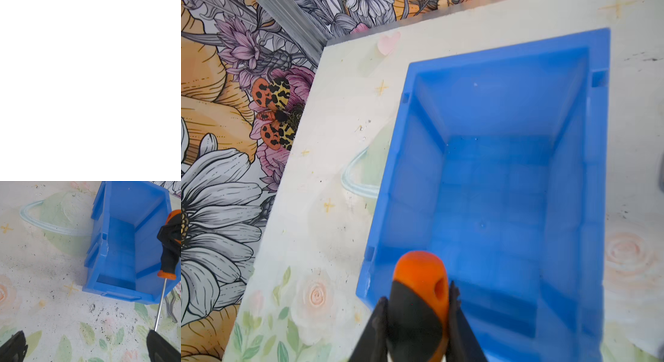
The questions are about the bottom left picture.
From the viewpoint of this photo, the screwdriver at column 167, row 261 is 165 millimetres away.
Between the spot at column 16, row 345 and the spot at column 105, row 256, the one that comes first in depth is the spot at column 16, row 345.
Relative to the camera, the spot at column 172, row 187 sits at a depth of 509 millimetres.
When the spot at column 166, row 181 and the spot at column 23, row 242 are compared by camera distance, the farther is the spot at column 166, row 181.
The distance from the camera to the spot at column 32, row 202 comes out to 304 millimetres.
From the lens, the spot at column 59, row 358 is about 224 millimetres away.
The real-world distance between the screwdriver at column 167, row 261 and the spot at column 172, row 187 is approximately 517 millimetres.
